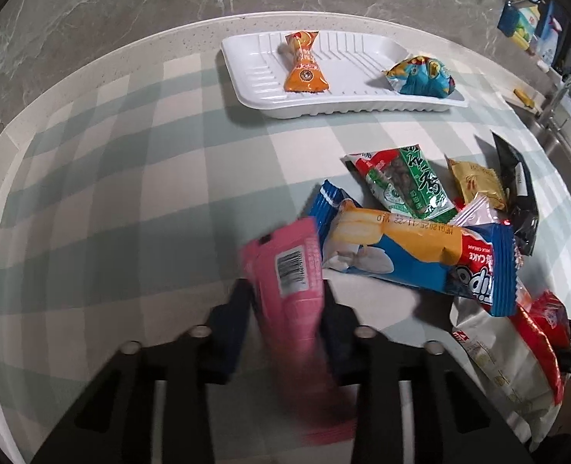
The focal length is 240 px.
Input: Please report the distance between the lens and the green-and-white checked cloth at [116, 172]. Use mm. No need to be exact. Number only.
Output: 174
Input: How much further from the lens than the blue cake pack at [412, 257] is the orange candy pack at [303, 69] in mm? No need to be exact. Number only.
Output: 105
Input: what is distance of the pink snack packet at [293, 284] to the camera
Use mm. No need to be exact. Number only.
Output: 95
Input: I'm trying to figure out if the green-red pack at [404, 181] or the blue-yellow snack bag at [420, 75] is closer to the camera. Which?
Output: green-red pack
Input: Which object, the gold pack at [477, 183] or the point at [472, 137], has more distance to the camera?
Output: point at [472, 137]
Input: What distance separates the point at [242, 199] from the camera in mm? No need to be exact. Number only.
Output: 162
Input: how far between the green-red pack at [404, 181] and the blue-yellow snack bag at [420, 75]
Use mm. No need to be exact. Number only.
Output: 178
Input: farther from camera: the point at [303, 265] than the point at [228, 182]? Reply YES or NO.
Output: NO
